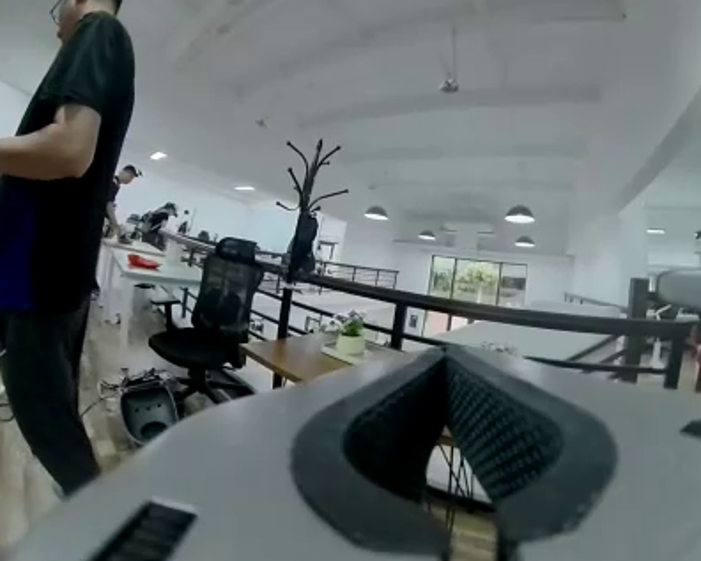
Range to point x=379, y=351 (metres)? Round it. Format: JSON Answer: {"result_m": 1.3}
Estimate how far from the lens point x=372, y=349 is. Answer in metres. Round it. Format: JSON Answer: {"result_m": 1.3}
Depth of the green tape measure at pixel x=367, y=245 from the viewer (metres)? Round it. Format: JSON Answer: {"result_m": null}
